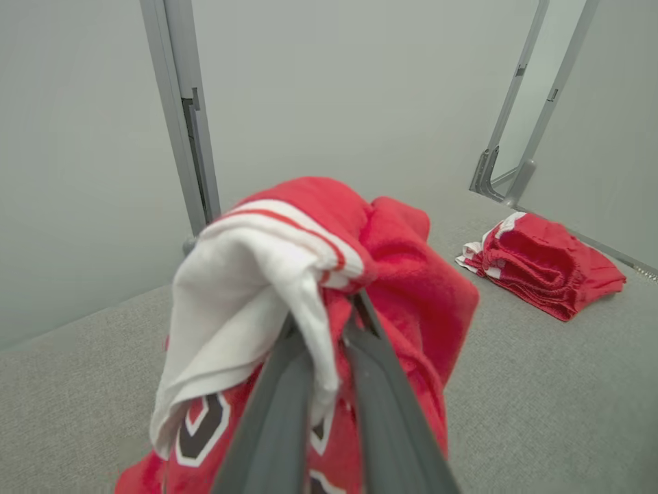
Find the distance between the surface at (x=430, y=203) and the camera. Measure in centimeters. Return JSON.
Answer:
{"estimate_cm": 56}
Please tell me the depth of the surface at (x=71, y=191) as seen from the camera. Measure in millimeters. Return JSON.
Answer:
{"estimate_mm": 469}
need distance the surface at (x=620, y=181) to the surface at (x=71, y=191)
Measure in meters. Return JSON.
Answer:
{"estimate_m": 1.15}
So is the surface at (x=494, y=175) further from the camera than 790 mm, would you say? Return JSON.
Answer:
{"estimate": true}
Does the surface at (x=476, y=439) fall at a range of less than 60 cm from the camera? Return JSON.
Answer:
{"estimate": true}
